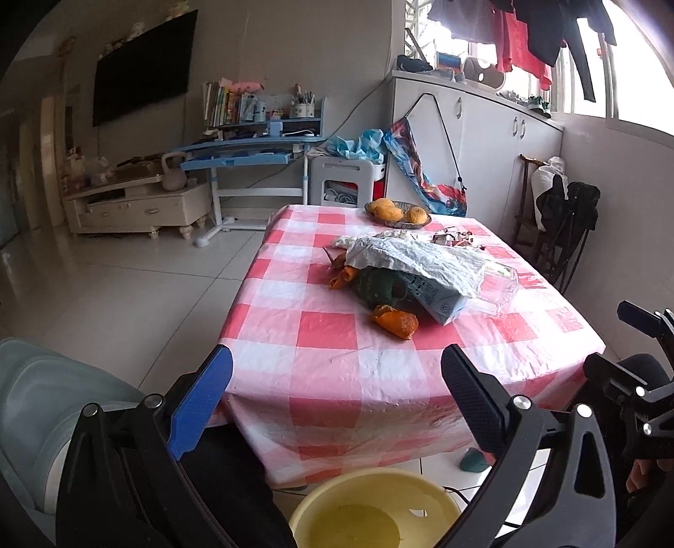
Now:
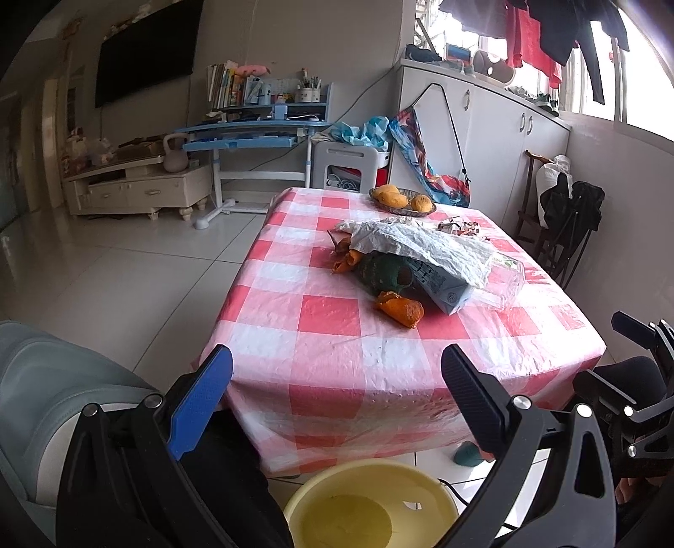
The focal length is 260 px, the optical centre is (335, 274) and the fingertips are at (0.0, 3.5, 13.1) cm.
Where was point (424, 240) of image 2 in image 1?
[417, 253]
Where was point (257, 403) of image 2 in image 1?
[259, 415]
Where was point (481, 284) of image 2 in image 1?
[473, 293]
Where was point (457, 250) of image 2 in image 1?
[449, 261]
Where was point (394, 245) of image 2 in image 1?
[387, 259]
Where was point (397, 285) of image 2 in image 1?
[391, 298]
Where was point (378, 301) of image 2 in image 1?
[374, 314]
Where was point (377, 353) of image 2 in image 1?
[373, 365]
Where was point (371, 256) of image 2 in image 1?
[366, 271]
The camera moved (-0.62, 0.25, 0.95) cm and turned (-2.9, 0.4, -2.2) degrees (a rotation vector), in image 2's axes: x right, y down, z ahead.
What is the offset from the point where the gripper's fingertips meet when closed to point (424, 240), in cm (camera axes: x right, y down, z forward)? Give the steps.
Same point in image 1: (417, 253)
Lens distortion: small
With the camera's turn undone = (417, 253) rotated by (2.9, -0.4, 2.2) degrees = (416, 243)
Parallax in x = 416 - 424 = -8 px, too small to triangulate
Estimated depth ~ 25.6 cm
Right of the camera ~ 9.3 cm
Down from the camera ~ -3.5 cm
Offset = (right, down, depth) - fingertips = (9.3, -3.5, 25.6) - (0.0, 3.5, 13.1) = (9.3, -7.0, 12.5) cm
Would the fingertips close on that exact spot? no
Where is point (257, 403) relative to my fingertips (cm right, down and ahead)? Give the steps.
Same point in image 1: (259, 415)
Lens distortion: too large to triangulate
Estimated depth ~ 18.9 cm
Right of the camera ~ -6.4 cm
Down from the camera ~ 10.6 cm
Offset = (right, down, depth) - fingertips = (-6.4, 10.6, 18.9) - (0.0, 3.5, 13.1) = (-6.4, 7.1, 5.8) cm
Would the fingertips close on that exact spot? no
